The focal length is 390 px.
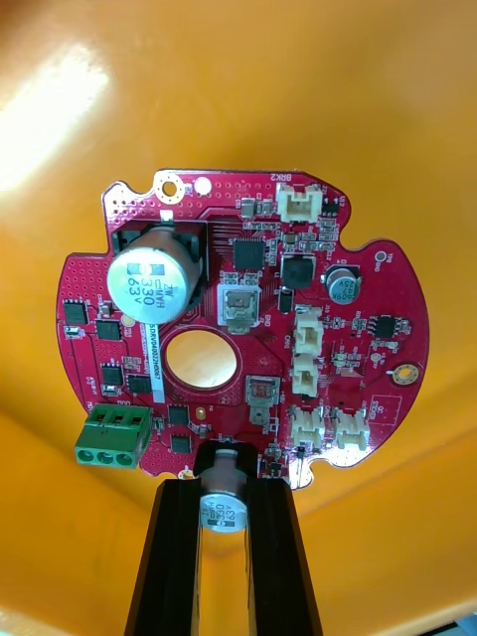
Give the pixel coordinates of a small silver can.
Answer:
(225,514)

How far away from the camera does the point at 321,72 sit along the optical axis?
0.120m

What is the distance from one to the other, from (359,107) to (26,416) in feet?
0.619

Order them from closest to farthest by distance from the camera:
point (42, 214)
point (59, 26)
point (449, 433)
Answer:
point (59, 26), point (42, 214), point (449, 433)

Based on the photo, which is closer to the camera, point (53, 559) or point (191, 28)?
point (191, 28)

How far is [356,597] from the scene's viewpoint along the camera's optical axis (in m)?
0.192

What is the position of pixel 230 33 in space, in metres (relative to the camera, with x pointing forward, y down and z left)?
(0.114, -0.081, 0.000)

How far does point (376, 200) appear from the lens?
14.1 centimetres

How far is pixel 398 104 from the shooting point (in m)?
0.126

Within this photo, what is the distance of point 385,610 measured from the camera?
0.182m

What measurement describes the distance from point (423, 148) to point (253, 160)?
59 millimetres

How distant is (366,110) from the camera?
0.126m

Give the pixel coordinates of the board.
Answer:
[247, 328]

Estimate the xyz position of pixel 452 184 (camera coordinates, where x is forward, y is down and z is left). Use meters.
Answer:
(0.140, -0.045, -0.081)

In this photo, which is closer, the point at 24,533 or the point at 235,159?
the point at 235,159

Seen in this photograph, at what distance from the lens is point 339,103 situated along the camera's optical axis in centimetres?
12.5

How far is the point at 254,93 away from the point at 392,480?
0.678 feet

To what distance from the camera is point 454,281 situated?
0.160 metres

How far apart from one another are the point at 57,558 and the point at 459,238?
21.3 cm
